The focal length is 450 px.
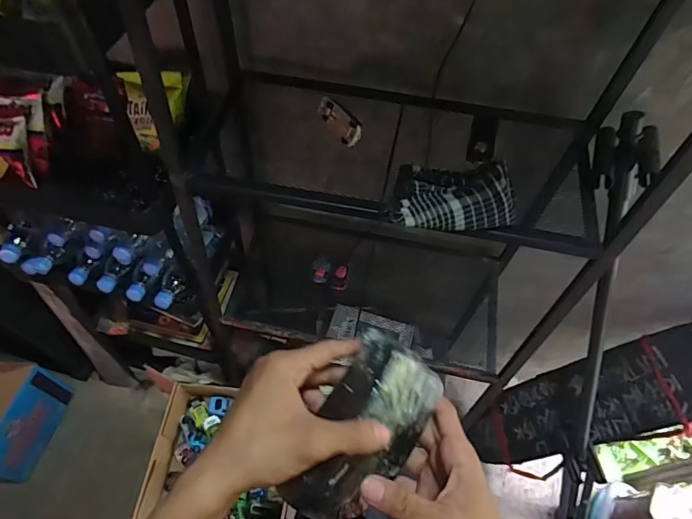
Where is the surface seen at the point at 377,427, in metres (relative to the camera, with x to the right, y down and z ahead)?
(0.020, 0.112, 0.305)

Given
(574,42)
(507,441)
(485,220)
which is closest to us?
(485,220)

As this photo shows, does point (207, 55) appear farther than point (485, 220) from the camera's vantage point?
Yes

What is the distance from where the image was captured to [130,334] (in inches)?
45.71

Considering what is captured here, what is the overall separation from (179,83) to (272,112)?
0.559ft

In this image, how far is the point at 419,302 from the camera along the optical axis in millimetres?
1601

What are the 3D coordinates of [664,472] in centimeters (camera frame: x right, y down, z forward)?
(85.8, 57.6, 127.1)

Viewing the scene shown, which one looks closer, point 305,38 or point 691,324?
point 305,38

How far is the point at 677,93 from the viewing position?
2.123 ft

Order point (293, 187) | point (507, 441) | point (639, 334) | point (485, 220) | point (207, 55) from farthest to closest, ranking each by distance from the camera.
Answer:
point (507, 441) > point (639, 334) > point (293, 187) > point (207, 55) > point (485, 220)

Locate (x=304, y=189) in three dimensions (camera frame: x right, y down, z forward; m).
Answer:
(-0.093, -0.154, 0.987)

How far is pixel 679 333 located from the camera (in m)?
1.057

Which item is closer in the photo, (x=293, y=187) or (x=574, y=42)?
(x=574, y=42)

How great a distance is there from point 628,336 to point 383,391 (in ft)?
3.406

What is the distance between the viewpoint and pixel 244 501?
0.834 metres

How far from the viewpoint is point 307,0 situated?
66.1 centimetres

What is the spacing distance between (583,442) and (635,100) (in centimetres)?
77.5

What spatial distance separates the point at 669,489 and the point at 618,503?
13.9 centimetres

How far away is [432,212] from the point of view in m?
0.565

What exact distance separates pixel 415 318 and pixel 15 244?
1204mm

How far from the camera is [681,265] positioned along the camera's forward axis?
2.938ft

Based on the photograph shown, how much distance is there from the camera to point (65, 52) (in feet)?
1.623

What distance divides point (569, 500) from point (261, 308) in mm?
991
